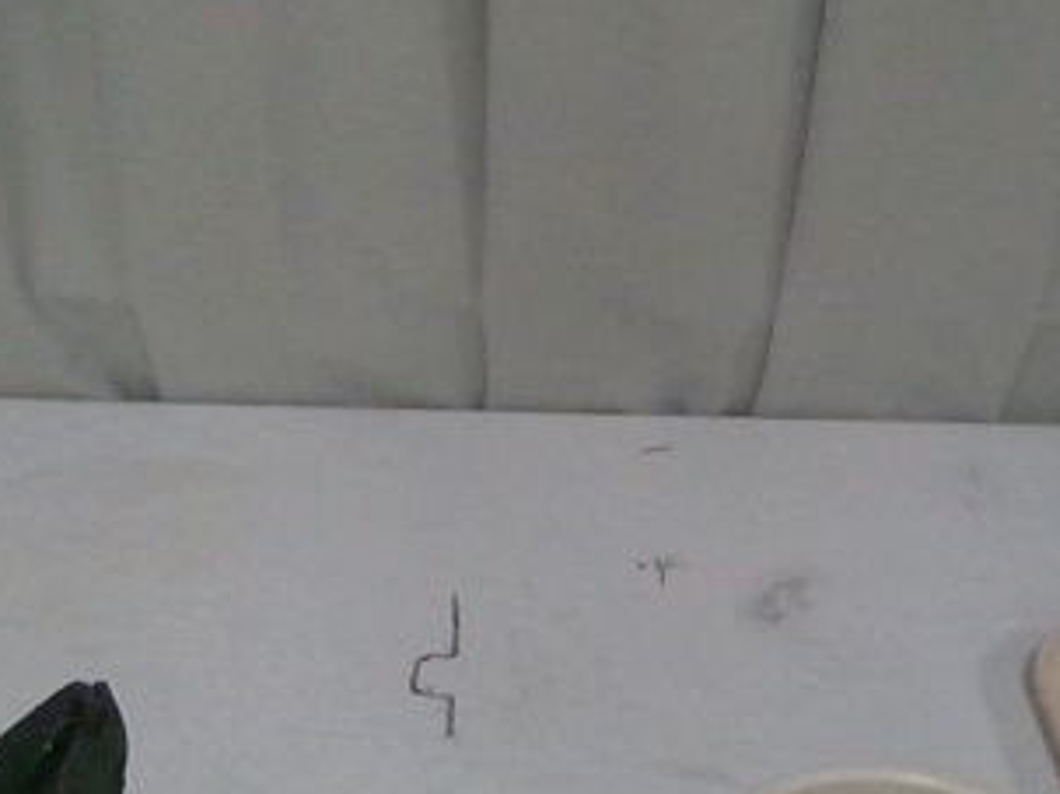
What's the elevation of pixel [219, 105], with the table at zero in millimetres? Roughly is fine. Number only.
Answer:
155
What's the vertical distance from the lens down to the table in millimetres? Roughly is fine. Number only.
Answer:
324
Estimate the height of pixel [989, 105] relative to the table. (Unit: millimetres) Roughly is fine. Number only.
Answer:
159
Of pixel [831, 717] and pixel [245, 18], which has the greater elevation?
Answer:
pixel [245, 18]
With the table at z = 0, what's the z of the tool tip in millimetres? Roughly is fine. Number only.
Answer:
254
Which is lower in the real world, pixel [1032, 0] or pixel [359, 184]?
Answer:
pixel [359, 184]
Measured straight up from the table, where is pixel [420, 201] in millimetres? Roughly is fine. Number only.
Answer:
113
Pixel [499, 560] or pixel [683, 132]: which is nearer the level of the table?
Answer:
pixel [499, 560]
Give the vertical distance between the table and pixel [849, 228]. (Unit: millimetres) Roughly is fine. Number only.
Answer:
107
